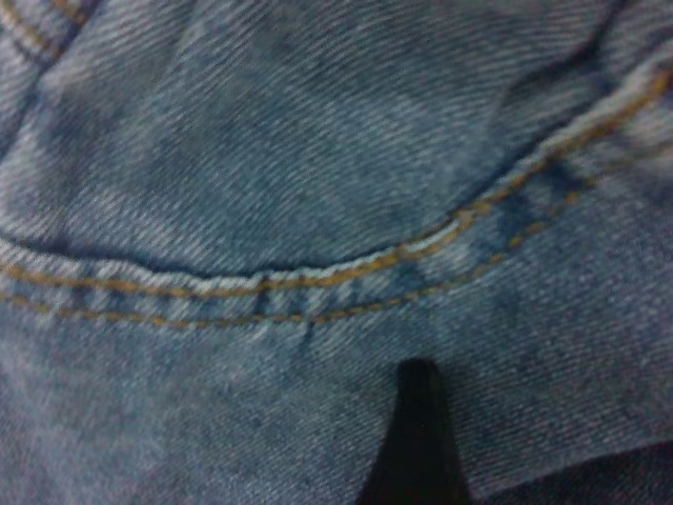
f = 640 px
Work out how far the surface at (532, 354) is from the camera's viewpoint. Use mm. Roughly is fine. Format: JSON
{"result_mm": 115}
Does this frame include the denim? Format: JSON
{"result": true}
